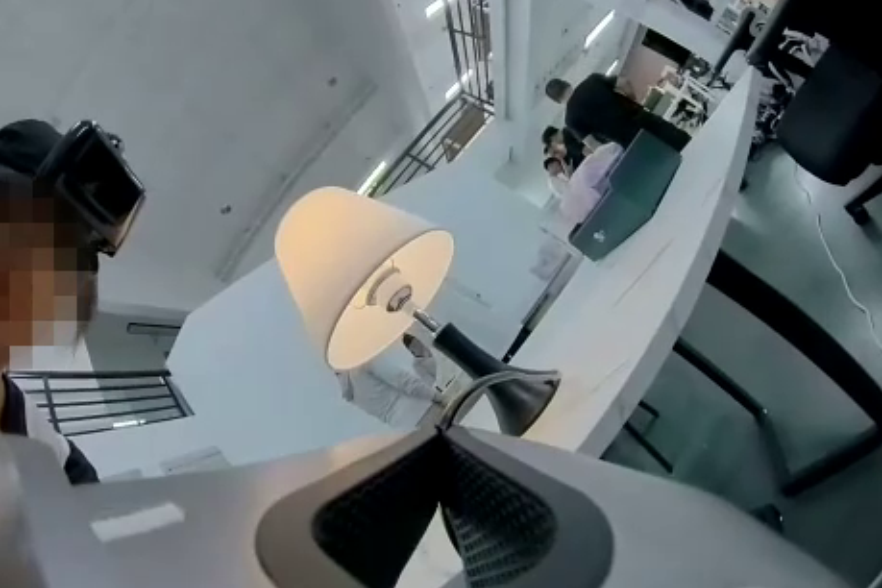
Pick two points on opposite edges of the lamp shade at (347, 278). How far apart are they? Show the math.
True size ≈ 15.8 cm
Edges: (316, 342), (385, 204)
Apparent size = √((385 − 316)² + (342 − 204)²) = 154 px
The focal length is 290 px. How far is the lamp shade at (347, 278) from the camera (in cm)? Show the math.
Depth = focal length × true size ÷ apparent size = 290 × 15.8 ÷ 154 = 29.8 cm
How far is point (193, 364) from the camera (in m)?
2.54
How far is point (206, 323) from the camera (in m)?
2.63
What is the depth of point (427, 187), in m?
2.52
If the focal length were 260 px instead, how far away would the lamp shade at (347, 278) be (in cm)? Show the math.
Depth = focal length × true size ÷ apparent size = 260 × 15.8 ÷ 154 = 26.7 cm
